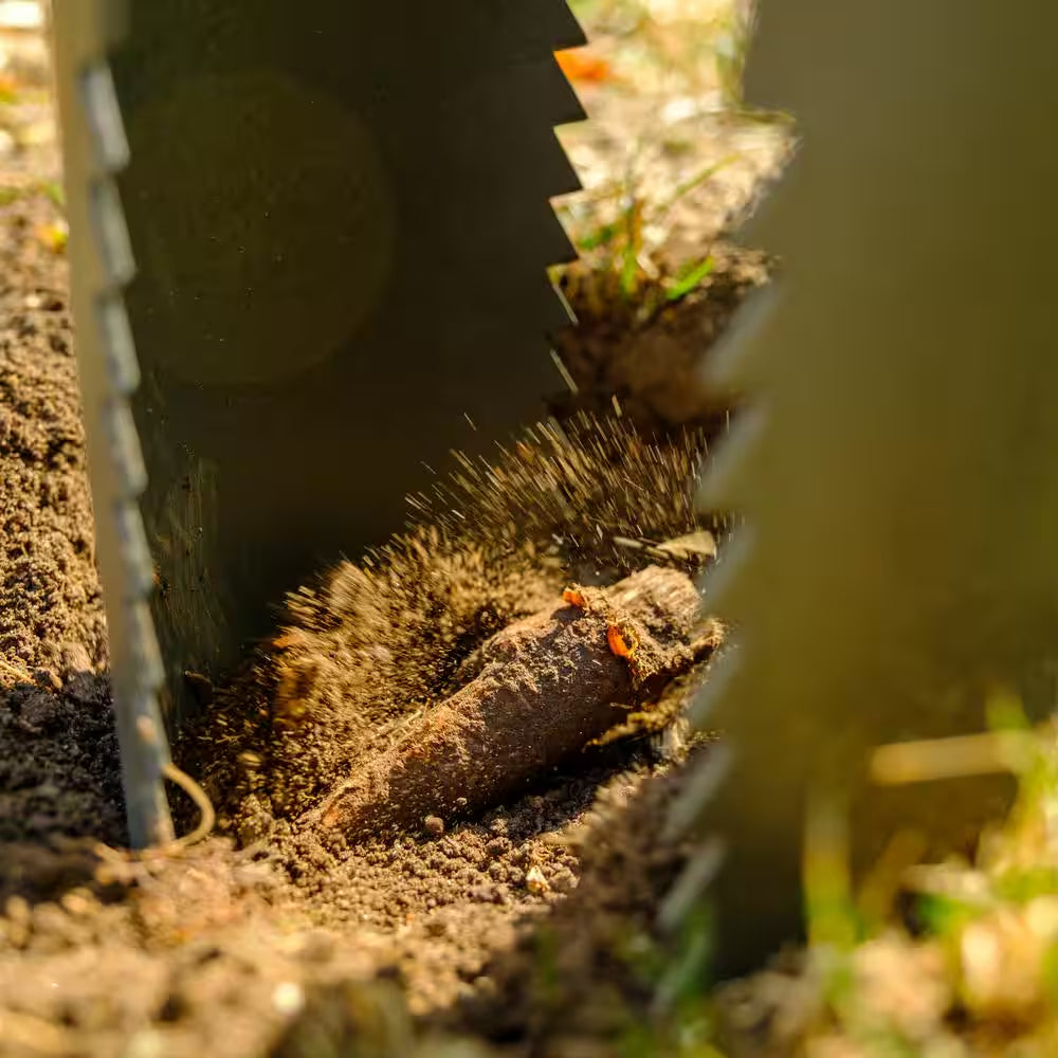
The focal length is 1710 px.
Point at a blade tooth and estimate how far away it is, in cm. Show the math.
Pixel: (119, 346)
Edge pixels: (109, 295), (127, 396)
Apparent size = sqrt((127 - 109)**2 + (396 - 295)**2) = 103 px
Physical size ~ 1.7 cm
Depth = focal length * physical size / apparent size = 1710 * 1.7 / 103 = 28.2 cm
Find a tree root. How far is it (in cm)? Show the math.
Pixel: (529, 703)
Edge pixels: (320, 830), (697, 595)
Apparent size = sqrt((697 - 320)**2 + (830 - 595)**2) = 444 px
Physical size ~ 9.2 cm
Depth = focal length * physical size / apparent size = 1710 * 9.2 / 444 = 35.4 cm
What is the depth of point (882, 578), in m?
0.257
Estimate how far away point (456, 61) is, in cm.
39.2
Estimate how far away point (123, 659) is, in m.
0.290
